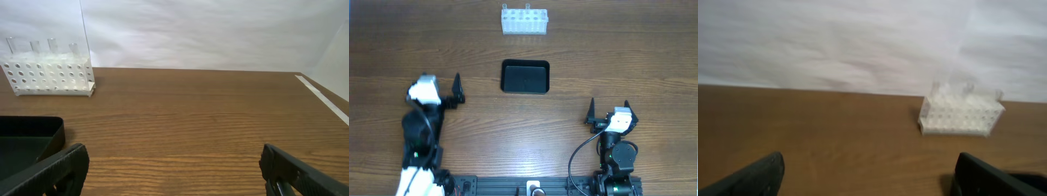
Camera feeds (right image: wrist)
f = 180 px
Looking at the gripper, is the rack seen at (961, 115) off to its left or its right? right
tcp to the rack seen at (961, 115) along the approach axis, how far approximately 30.2 centimetres
